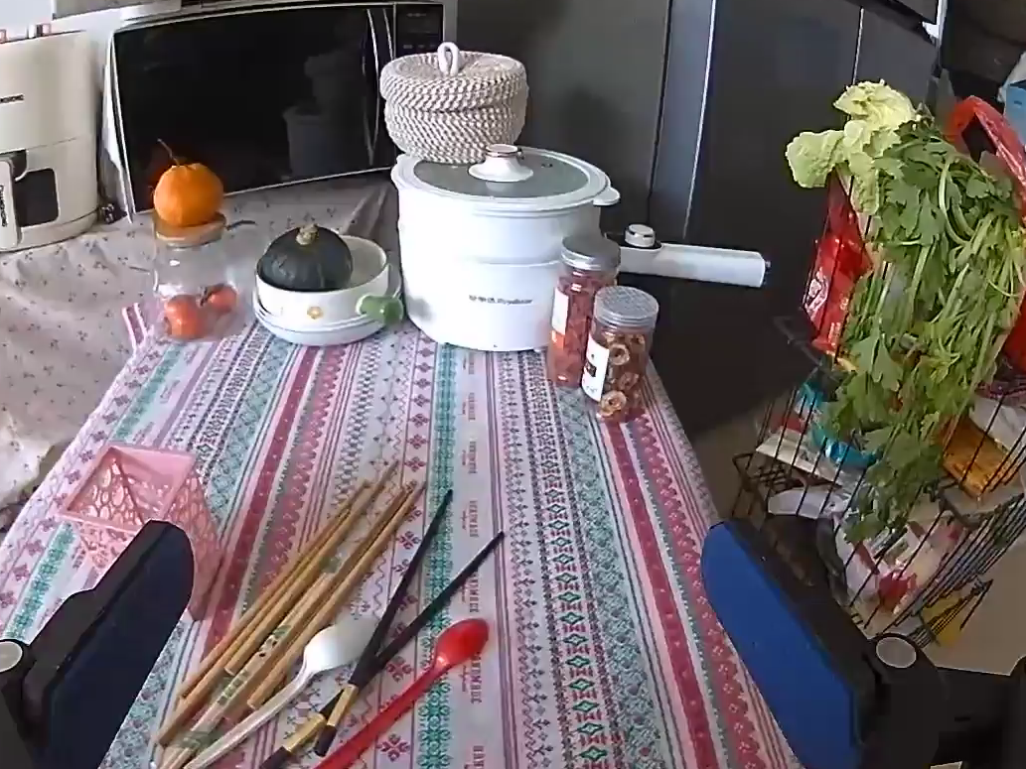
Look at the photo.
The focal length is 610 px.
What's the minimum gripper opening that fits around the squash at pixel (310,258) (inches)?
3.9 in.

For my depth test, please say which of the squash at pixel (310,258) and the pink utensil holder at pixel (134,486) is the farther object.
The squash.

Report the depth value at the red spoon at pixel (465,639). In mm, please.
363 mm.

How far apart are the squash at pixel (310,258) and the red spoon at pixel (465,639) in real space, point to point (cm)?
42.5 cm.

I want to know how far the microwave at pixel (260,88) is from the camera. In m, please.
0.701 m.

